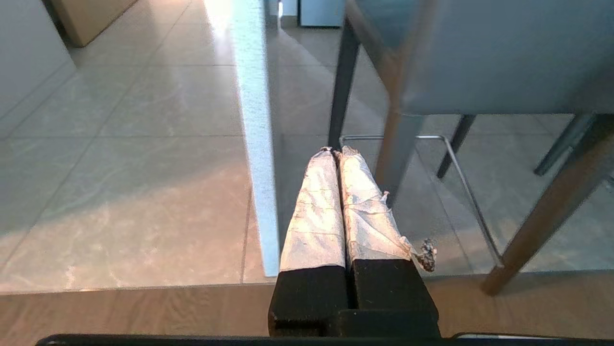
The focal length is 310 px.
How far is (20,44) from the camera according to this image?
46.82 inches

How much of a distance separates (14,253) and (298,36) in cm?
165.3

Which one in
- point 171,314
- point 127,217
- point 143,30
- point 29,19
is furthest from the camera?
point 143,30

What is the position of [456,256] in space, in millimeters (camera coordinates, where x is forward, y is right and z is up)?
(842, 405, -214)

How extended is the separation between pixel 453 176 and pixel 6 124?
1.607 metres

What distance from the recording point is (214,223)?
35.22 inches

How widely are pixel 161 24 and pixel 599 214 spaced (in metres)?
2.358

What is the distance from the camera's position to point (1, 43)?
111.3 centimetres

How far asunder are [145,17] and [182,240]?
187.0 centimetres

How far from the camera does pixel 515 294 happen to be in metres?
0.771

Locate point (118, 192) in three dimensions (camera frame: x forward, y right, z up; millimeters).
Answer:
(961, -590, -45)

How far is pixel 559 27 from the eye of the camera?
31.1 centimetres

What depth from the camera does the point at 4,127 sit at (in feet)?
3.653

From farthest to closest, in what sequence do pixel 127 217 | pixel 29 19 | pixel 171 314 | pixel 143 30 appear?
pixel 143 30 → pixel 29 19 → pixel 127 217 → pixel 171 314

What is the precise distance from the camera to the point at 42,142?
1116mm

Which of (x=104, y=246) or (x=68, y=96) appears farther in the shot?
(x=68, y=96)

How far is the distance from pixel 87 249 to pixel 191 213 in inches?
10.83

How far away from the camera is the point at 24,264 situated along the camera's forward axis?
0.782 m

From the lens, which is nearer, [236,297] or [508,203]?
[236,297]

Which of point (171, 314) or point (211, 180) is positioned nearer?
point (171, 314)

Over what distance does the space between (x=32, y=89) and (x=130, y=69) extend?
41.2cm

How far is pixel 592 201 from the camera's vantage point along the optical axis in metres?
1.004

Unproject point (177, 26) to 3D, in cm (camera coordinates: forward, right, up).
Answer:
(193.7, -82.0, 95.3)
